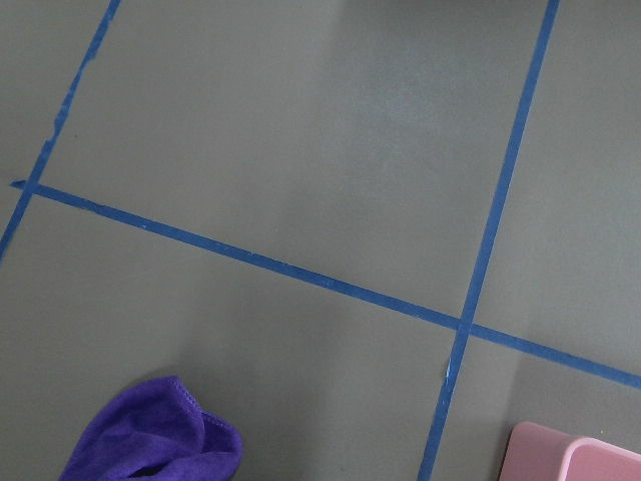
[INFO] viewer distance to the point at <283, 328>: 39.0 centimetres
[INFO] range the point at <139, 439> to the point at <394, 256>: 24.2 centimetres
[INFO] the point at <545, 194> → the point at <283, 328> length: 25.5 centimetres
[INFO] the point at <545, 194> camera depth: 40.6 centimetres
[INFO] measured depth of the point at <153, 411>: 37.1 centimetres
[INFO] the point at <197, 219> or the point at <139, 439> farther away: the point at <197, 219>
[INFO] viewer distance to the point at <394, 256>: 39.9 centimetres
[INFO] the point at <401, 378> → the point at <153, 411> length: 20.2 centimetres
